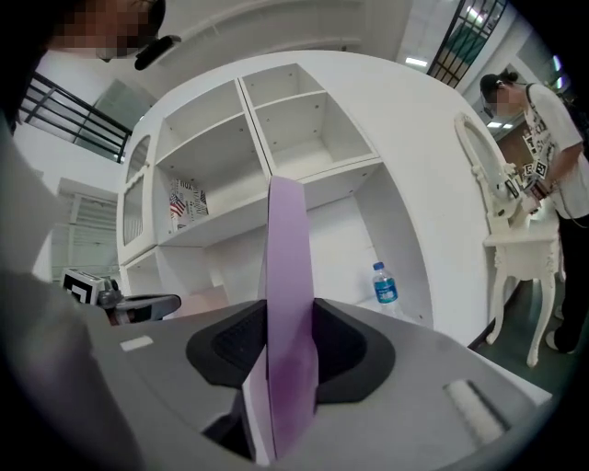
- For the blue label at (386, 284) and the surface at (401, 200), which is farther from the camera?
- That's the blue label at (386, 284).
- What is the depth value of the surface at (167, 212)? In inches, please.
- I'd estimate 15.5 inches.
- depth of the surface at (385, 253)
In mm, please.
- 451 millimeters from the camera.
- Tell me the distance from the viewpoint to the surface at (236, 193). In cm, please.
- 58.1 centimeters.
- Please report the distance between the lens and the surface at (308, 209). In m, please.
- 0.548 meters or so.
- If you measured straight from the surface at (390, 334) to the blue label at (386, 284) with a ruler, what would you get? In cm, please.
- About 37.5 centimeters apart.
